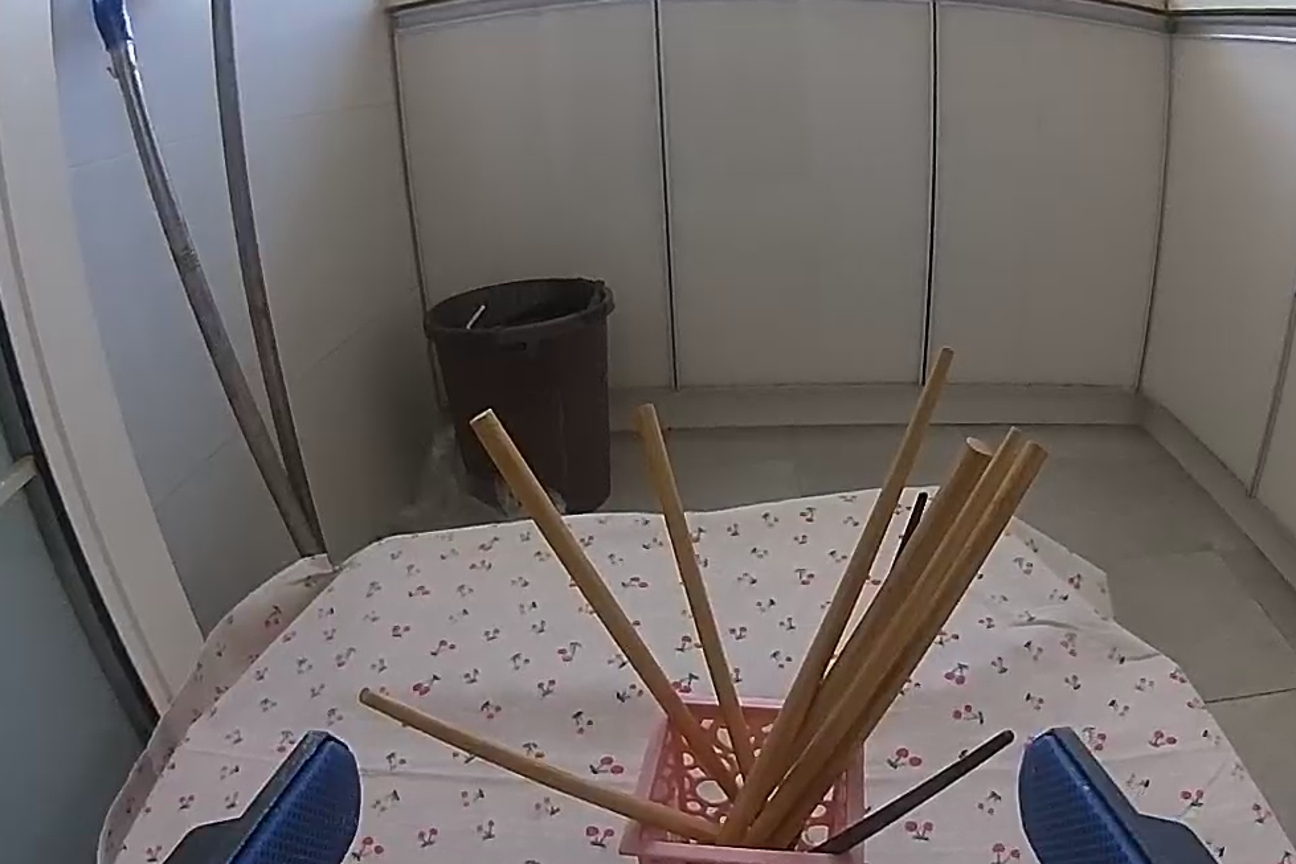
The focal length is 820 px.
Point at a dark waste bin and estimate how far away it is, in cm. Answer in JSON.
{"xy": [520, 352], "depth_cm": 97.2}
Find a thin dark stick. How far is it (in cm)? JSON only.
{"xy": [843, 842], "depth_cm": 23.7}
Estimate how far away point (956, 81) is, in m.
1.032
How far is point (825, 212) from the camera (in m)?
1.145
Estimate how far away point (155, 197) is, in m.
0.483
